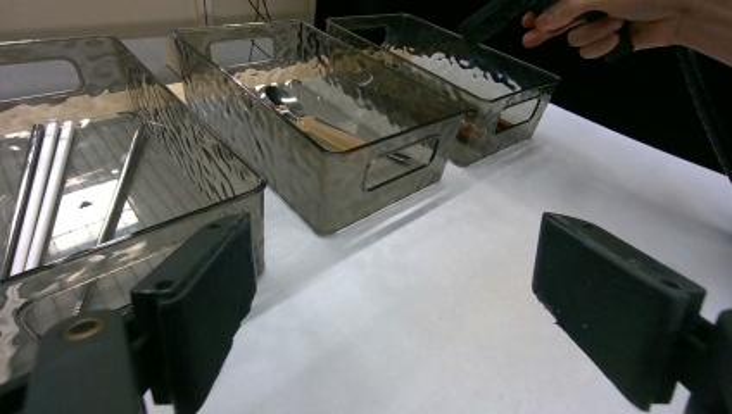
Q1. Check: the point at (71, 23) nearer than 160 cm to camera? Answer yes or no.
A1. Yes.

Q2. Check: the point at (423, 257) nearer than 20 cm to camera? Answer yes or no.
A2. No.

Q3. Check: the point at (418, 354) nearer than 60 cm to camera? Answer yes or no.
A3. Yes.

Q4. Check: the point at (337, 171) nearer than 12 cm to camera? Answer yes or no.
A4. No.

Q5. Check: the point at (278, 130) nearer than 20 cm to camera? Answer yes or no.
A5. No.

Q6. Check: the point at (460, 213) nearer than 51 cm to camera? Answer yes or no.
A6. Yes.

